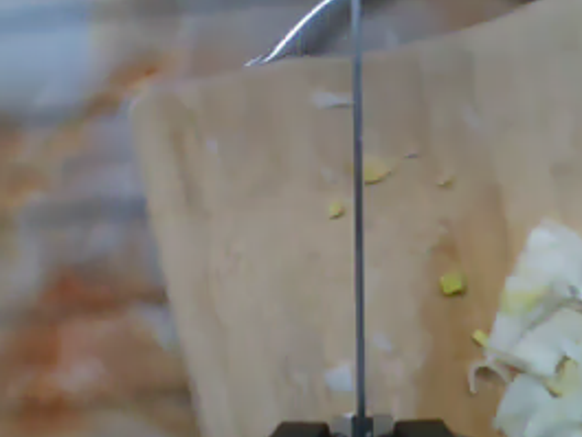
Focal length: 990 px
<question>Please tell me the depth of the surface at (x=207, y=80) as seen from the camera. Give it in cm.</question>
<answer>38.3 centimeters.</answer>
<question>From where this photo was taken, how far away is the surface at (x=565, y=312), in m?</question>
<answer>0.365 meters.</answer>
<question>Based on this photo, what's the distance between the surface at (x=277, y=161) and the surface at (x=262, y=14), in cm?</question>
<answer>5.9 centimeters.</answer>
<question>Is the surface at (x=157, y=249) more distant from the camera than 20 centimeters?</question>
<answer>Yes.</answer>
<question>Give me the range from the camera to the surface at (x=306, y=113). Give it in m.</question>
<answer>0.376 meters.</answer>
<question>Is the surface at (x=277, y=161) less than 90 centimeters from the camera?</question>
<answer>Yes.</answer>
